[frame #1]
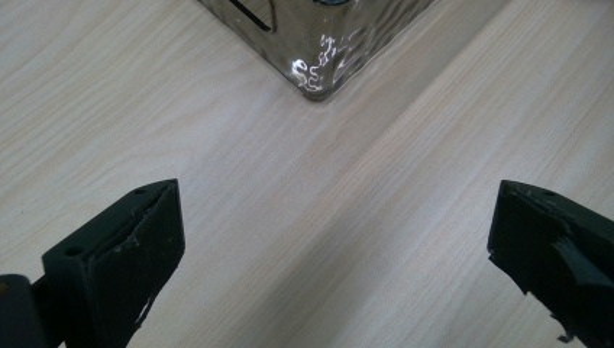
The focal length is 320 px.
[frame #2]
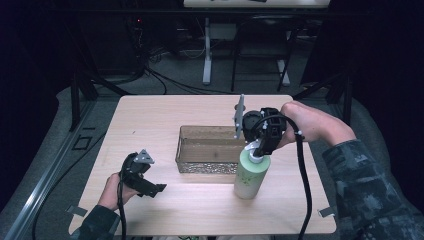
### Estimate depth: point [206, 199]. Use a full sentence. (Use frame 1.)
Point [206, 199] lies at roughly 17.2 centimeters from the camera.

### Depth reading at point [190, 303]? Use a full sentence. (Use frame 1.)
The z-distance from the camera to point [190, 303] is 15.7 centimeters.

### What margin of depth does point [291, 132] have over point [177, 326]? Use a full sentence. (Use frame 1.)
With point [177, 326] set to zero depth, point [291, 132] sits at 2.9 centimeters.

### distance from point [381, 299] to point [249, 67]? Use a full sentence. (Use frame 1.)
Measured in 3D, the distance from point [381, 299] to point [249, 67] is 15.4 centimeters.

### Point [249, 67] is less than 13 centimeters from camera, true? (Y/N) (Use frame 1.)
N

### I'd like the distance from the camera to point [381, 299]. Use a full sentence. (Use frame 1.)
Point [381, 299] appears at a camera distance of 16.0 centimeters.

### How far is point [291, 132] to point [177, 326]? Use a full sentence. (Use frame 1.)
The vector from point [291, 132] to point [177, 326] has a length of 11.8 centimeters.

